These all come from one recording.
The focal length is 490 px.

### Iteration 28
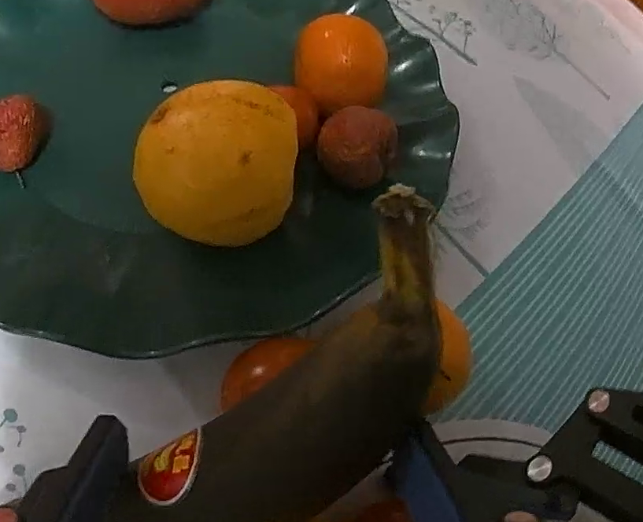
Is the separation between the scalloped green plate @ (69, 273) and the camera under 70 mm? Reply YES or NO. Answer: NO
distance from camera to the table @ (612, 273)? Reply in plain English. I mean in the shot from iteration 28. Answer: It's roughly 217 mm from the lens.
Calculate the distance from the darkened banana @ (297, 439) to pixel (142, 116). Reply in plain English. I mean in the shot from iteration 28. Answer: About 153 mm apart.

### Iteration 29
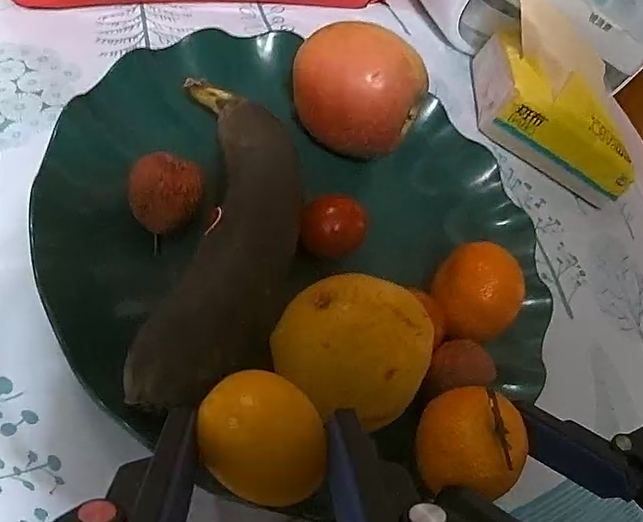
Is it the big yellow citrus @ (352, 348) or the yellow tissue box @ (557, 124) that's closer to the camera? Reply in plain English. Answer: The big yellow citrus is closer.
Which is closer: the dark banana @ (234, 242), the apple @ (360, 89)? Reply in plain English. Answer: Going with the dark banana.
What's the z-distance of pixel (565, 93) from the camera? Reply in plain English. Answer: The camera is 304 mm from pixel (565, 93).

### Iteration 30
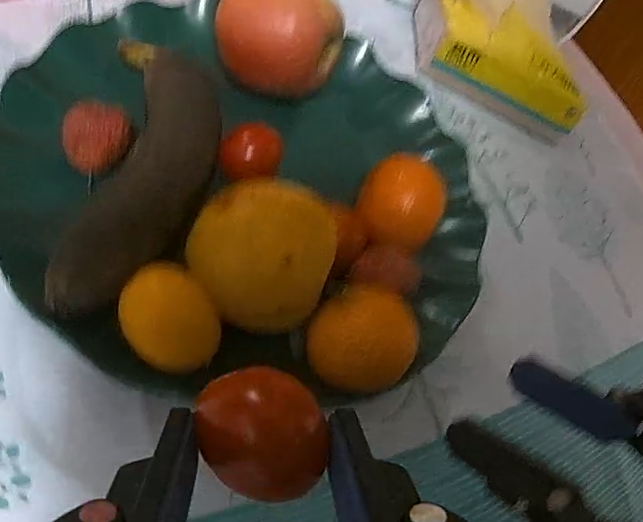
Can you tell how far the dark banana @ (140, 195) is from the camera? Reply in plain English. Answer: Maybe 164 mm.
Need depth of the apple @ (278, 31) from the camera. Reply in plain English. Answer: Around 219 mm.
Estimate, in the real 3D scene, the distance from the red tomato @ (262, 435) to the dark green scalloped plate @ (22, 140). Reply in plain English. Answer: That's roughly 166 mm.
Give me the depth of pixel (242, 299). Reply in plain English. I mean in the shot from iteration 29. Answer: Roughly 152 mm from the viewpoint.
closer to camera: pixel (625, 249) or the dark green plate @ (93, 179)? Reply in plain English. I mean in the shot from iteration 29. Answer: The dark green plate @ (93, 179), I think.
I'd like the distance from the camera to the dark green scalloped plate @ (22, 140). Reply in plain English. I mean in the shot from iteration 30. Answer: Around 178 mm.
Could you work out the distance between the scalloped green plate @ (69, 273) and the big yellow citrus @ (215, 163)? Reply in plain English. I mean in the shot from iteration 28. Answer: Approximately 64 mm.
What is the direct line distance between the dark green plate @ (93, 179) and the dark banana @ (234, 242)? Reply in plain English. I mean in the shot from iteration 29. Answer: Just about 68 mm.
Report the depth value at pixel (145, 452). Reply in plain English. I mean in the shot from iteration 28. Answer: Close to 138 mm.
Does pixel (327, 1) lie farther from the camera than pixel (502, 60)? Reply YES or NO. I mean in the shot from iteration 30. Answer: NO
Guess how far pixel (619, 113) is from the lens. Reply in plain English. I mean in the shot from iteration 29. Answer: The depth is 544 mm.
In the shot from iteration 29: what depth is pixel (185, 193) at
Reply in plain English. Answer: Around 175 mm.
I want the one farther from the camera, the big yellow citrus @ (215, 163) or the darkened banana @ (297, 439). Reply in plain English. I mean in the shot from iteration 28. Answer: It's the big yellow citrus.
